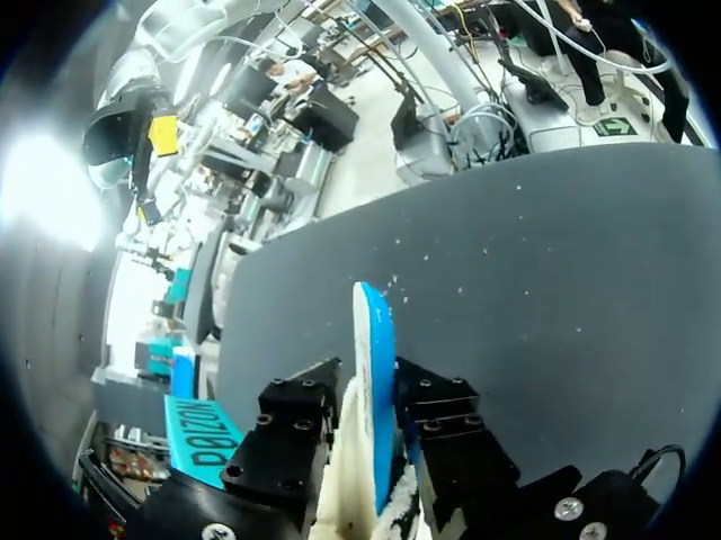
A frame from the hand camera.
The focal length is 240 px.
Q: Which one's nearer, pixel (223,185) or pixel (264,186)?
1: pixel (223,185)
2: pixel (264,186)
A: 2: pixel (264,186)
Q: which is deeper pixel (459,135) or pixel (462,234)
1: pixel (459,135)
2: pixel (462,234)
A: 1: pixel (459,135)
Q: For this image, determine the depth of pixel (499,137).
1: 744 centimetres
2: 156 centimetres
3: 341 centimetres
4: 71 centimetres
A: 4: 71 centimetres
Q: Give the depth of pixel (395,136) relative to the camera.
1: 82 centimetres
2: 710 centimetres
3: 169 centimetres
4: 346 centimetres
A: 1: 82 centimetres
